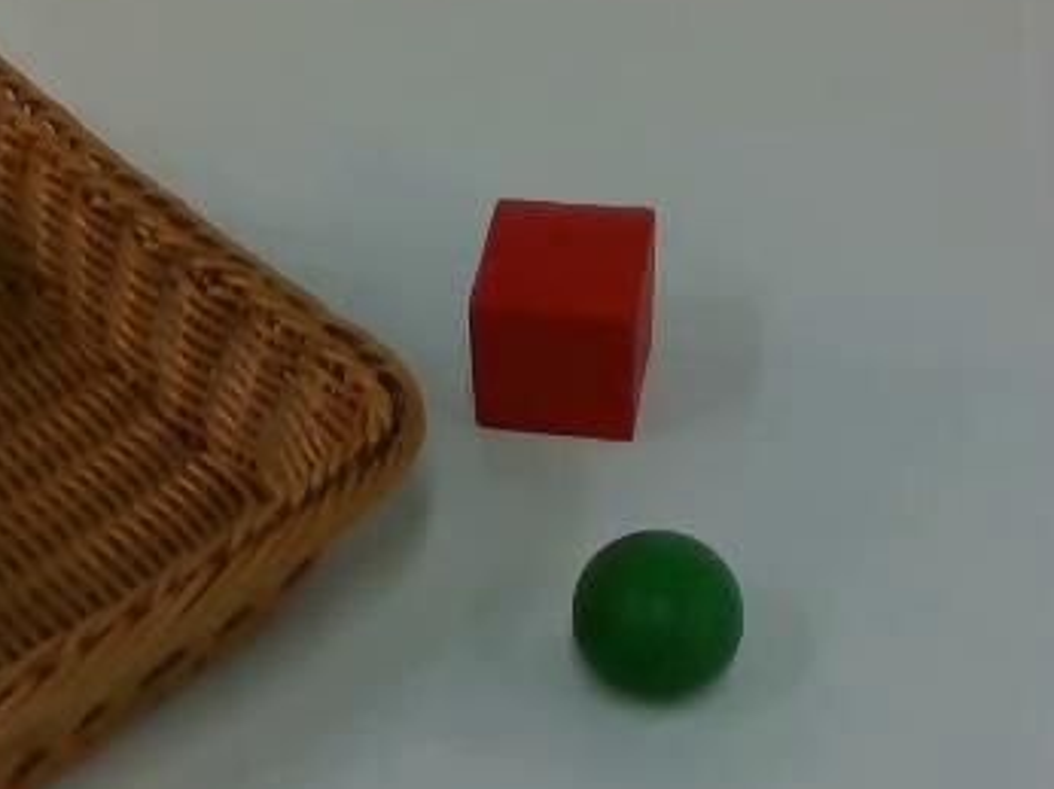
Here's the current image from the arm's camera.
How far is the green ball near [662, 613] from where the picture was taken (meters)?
Its depth is about 0.455 m.

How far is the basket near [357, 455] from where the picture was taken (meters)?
Its depth is about 0.462 m.

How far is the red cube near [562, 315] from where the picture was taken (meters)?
Its depth is about 0.507 m.

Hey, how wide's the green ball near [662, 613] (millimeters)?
About 42 mm, judging by the image.

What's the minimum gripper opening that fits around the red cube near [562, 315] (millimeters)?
That'd be about 49 mm.

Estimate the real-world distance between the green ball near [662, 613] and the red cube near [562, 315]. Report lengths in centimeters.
Approximately 10.0 cm.

